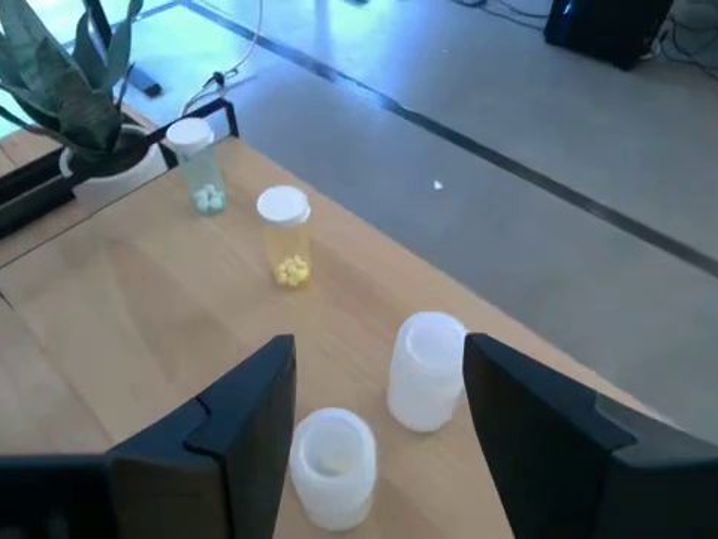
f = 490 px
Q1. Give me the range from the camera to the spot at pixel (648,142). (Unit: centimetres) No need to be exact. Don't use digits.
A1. Two hundred centimetres.

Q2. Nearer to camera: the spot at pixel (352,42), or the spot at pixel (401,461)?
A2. The spot at pixel (401,461).

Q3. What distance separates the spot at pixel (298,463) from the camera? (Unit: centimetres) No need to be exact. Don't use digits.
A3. Seventeen centimetres.

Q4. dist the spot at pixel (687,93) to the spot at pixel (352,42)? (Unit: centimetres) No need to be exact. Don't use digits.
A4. One hundred fifty-eight centimetres.

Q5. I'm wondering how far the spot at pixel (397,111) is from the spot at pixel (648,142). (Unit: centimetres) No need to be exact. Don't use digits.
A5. One hundred three centimetres.

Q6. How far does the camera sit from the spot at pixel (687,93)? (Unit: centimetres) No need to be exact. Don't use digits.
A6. Two hundred twenty-two centimetres.

